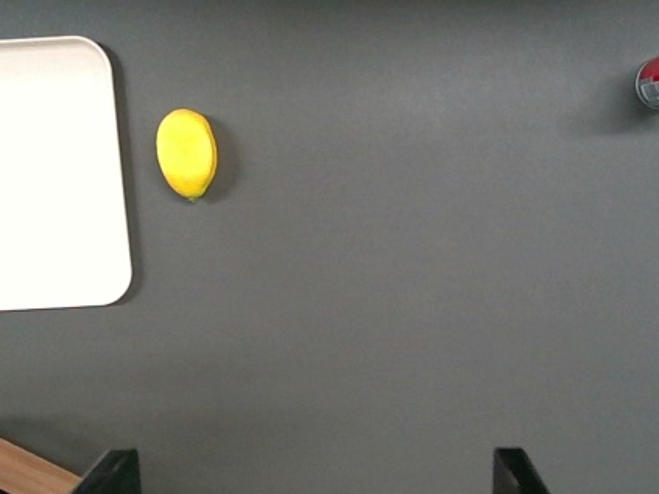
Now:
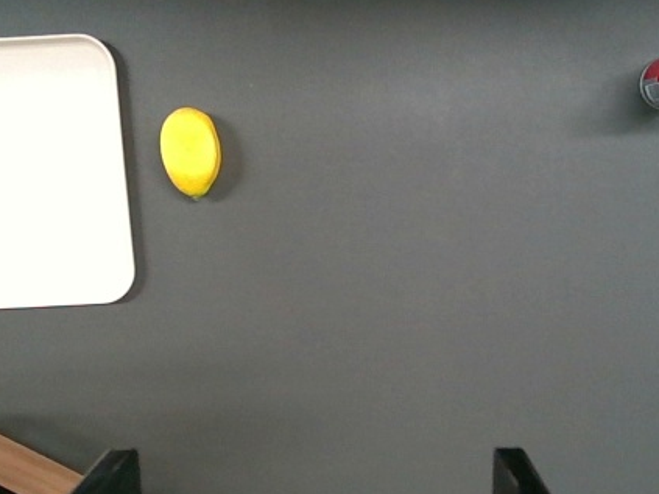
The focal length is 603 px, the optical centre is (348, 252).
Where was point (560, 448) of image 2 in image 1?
[558, 447]
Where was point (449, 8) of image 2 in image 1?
[445, 9]
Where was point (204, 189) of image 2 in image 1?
[201, 190]
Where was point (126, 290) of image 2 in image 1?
[123, 292]
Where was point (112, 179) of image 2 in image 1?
[109, 181]
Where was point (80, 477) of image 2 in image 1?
[78, 478]
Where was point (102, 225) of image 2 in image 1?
[99, 226]
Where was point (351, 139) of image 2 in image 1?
[347, 140]
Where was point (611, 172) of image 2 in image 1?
[607, 171]
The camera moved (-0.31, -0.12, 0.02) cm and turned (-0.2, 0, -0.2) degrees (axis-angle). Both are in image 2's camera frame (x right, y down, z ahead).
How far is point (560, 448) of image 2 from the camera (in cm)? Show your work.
In image 1: (558, 447)
Lens distortion: small
Without the rotation = (558, 447) rotated by (0.2, 0, 0.2) degrees = (557, 445)
Shift in x = 557 - 560 = -3 px, too small to triangulate
Estimated depth ≈ 66.1 cm
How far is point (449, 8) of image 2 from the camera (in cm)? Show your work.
In image 1: (445, 9)
Lens distortion: small
Without the rotation = (445, 9) rotated by (0.2, 0, 0.2) degrees = (446, 7)
Shift in x = 446 - 449 = -3 px, too small to triangulate
Estimated depth ≈ 60.2 cm
